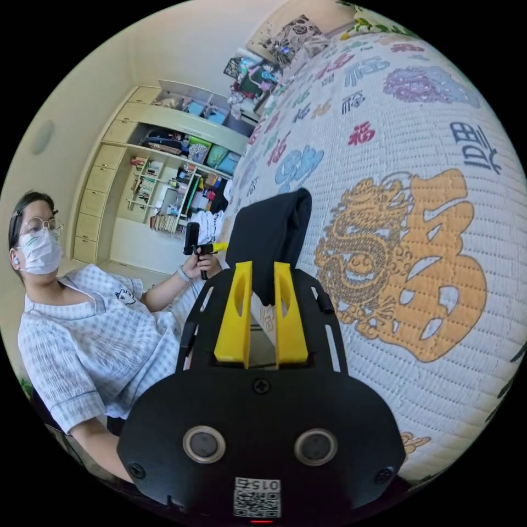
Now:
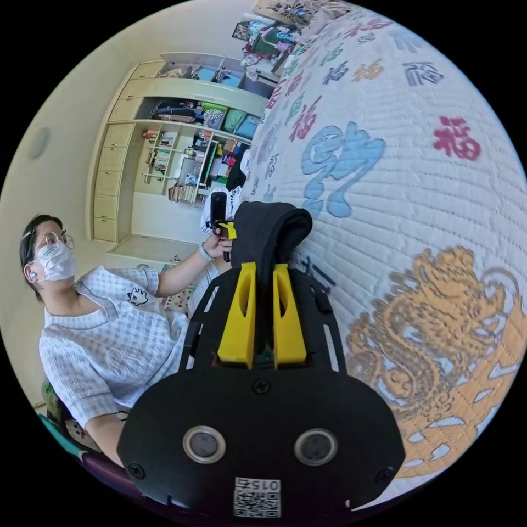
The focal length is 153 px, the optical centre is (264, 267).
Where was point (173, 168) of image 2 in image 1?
[156, 197]
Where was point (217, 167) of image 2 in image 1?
[197, 200]
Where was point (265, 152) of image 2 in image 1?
[247, 178]
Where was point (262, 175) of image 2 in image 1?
[244, 195]
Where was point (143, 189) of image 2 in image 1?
[125, 215]
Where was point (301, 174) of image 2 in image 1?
[274, 185]
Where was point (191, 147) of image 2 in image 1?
[175, 179]
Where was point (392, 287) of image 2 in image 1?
[334, 216]
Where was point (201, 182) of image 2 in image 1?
[182, 213]
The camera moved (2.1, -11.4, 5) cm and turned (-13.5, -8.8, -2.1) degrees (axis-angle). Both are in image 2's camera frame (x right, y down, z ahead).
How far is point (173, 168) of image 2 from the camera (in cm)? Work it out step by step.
Match in image 1: (156, 197)
Lens distortion: too large to triangulate
Depth ≈ 208.3 cm
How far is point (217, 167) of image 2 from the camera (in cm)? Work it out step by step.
Match in image 1: (197, 200)
Lens distortion: too large to triangulate
Depth ≈ 213.3 cm
